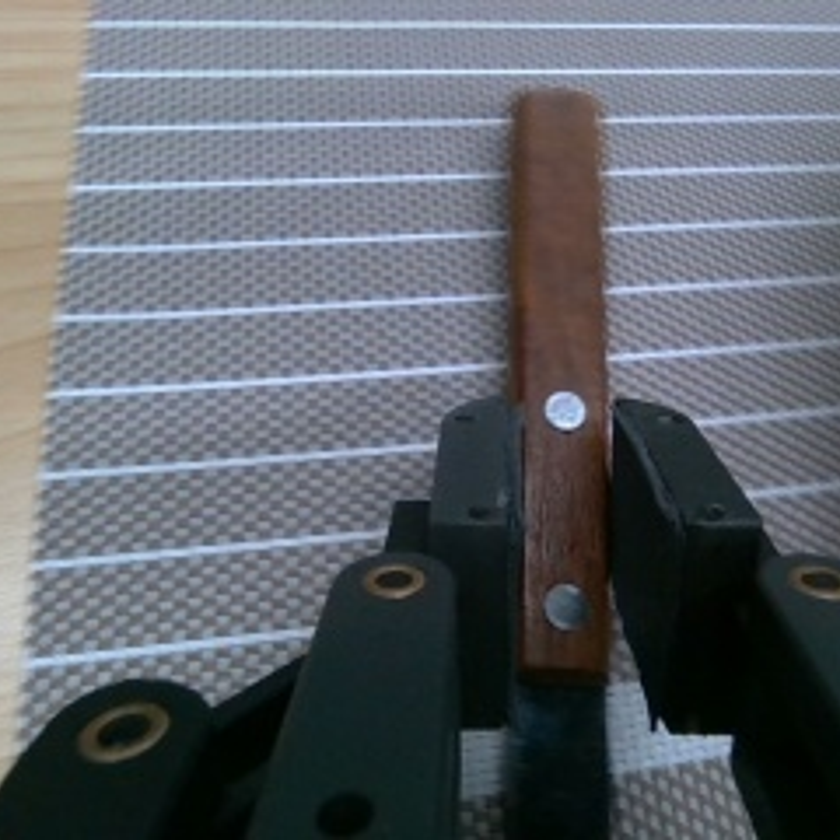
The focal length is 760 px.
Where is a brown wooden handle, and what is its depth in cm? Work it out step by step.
Pixel: (558, 337)
Edge pixels: (512, 387), (607, 386)
Size in pixels = √((607 − 512)² + (387 − 386)²) = 95 px
Actual size ≈ 1.2 cm
Distance from the camera = focal length × actual size / size in pixels = 760 × 1.2 / 95 = 9.6 cm
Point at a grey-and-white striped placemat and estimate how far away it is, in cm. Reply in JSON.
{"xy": [278, 323], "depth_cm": 12.2}
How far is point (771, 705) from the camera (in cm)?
6.8
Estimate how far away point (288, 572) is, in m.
0.11
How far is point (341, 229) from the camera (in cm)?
13.0
